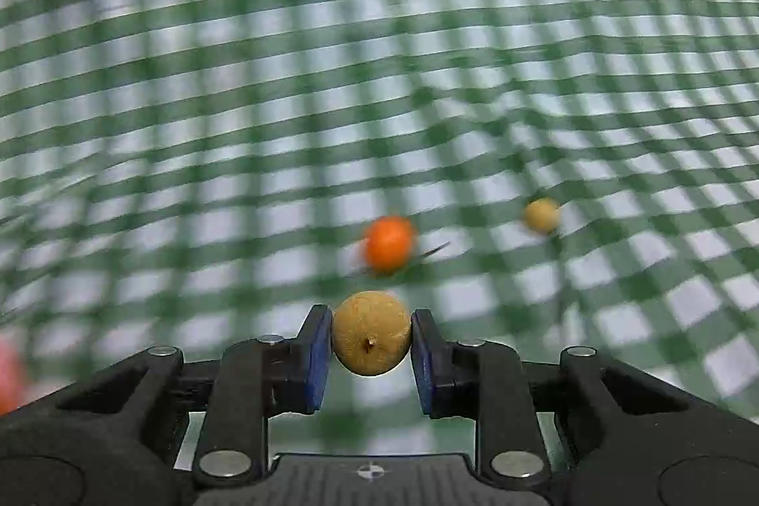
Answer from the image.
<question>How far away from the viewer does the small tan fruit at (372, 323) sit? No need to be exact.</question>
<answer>About 13 cm.</answer>
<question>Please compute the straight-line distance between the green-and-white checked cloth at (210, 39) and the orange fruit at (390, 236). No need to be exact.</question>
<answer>Close to 36 cm.</answer>
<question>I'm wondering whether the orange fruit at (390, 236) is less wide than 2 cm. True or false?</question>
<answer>False</answer>
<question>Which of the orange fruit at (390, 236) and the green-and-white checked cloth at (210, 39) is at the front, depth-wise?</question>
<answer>That would be the orange fruit.</answer>
